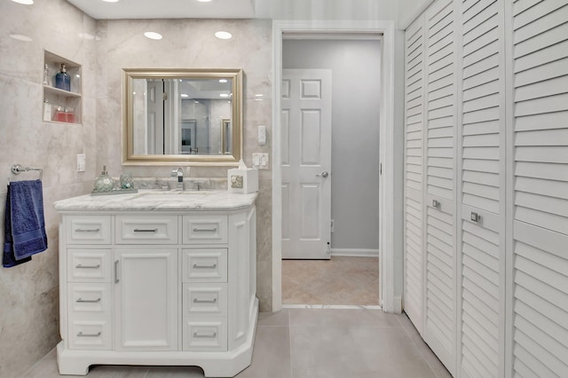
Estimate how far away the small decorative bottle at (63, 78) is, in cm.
223.0
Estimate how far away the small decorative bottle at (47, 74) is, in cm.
212.3
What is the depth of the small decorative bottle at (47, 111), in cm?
212.3
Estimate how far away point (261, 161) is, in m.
2.648
